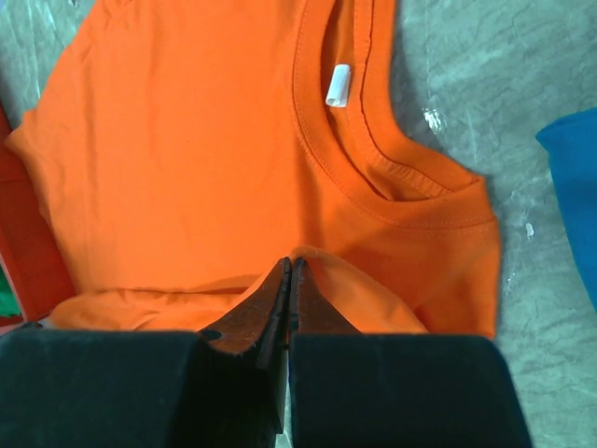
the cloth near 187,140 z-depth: 33.5 cm.
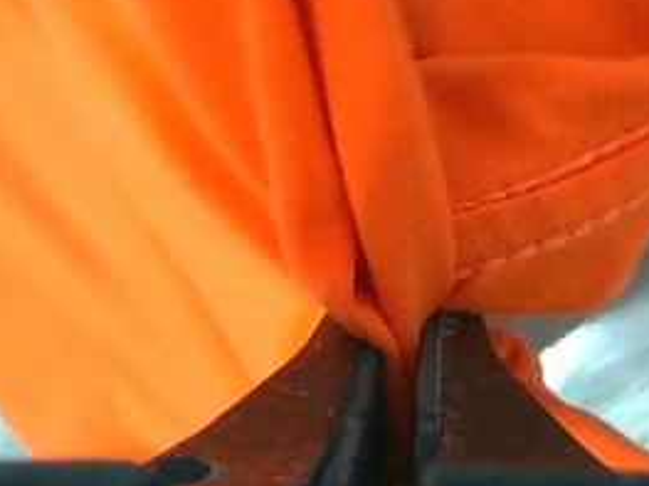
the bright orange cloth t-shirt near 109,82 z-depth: 18.8 cm.
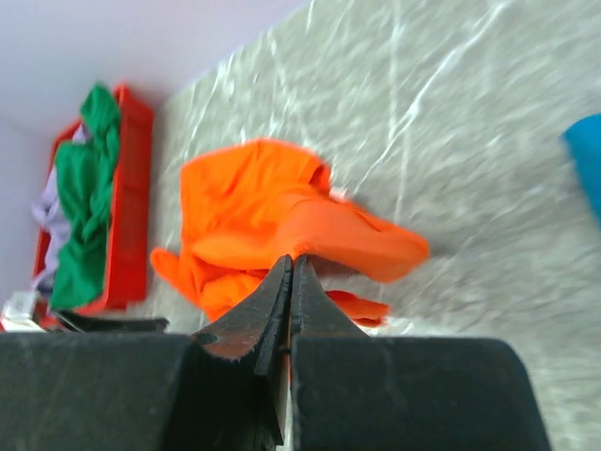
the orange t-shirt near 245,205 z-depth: 56.5 cm.
